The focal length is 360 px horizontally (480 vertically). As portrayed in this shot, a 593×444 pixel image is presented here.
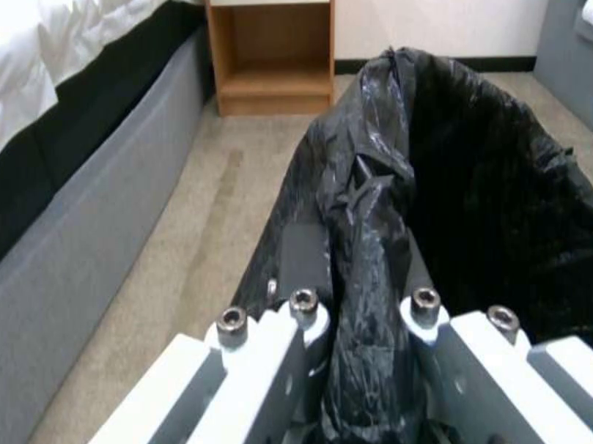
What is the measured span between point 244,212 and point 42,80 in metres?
0.48

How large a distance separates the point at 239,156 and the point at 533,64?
1223 mm

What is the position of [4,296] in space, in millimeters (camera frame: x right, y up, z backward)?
(-381, -73, -471)

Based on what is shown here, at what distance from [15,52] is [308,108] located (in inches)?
35.52

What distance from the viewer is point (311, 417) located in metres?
0.09

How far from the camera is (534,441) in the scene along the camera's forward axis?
0.06 metres

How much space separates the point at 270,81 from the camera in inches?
49.71

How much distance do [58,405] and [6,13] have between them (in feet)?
1.39

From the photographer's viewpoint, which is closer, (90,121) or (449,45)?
(90,121)

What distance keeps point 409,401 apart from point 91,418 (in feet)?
2.02

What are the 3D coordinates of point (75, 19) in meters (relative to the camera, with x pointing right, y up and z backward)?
(-0.334, 0.230, -0.540)

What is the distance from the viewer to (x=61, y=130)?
0.60 m

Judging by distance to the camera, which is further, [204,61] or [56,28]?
[204,61]

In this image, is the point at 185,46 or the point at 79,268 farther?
the point at 185,46

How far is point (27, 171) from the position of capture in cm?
53.2

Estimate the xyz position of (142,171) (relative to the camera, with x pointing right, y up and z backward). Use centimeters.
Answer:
(-34.2, 8.4, -79.7)

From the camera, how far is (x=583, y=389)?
0.07 m

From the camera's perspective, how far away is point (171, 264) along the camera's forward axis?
0.77m

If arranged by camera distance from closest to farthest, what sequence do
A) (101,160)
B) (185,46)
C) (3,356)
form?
(3,356)
(101,160)
(185,46)

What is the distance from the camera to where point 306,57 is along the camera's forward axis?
4.581 ft

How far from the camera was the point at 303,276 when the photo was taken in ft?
0.33

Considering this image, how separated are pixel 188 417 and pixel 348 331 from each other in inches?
1.50

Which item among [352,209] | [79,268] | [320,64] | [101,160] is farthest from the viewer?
[320,64]
